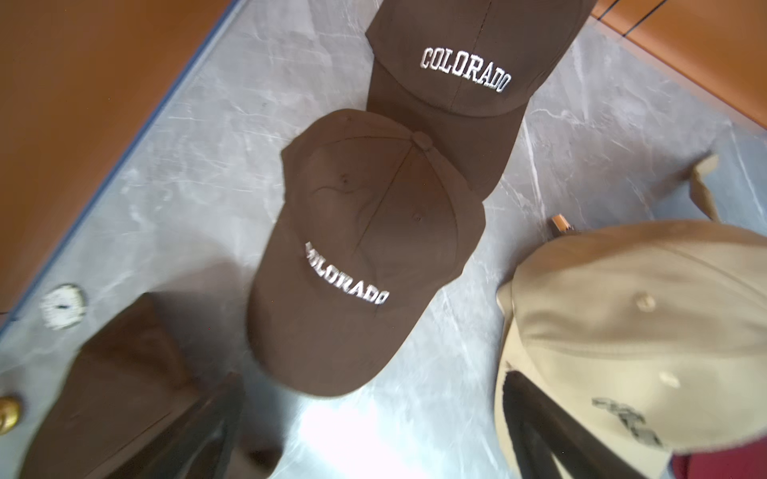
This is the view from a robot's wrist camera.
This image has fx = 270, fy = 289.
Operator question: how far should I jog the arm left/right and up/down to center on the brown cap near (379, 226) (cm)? 0.3 cm right and 1.3 cm up
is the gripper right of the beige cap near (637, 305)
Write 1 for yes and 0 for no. 0
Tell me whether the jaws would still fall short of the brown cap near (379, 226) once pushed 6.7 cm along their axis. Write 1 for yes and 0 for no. 1
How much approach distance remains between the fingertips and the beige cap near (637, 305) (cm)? 7.4 cm
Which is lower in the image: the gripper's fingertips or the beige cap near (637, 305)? the gripper's fingertips
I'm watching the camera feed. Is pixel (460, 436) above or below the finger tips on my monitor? below
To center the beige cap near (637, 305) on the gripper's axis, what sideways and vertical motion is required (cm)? 17.1 cm right and 3.0 cm down
